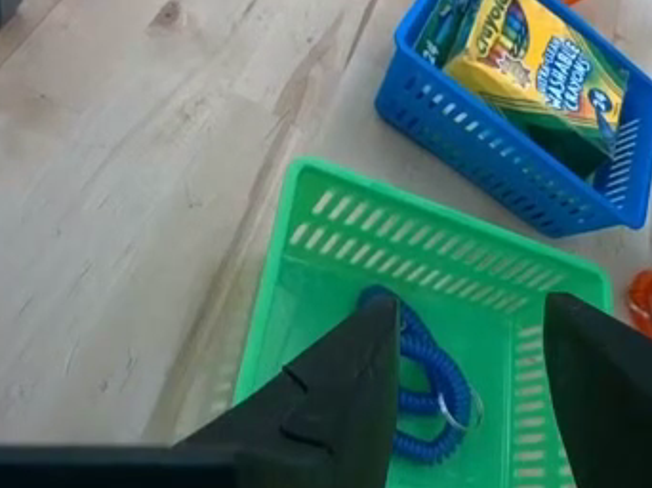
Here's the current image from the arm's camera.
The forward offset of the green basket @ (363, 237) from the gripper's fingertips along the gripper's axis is 12.9 cm.
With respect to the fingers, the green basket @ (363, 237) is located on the left.
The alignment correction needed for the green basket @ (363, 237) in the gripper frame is 3.3 cm to the left and 3.9 cm down.
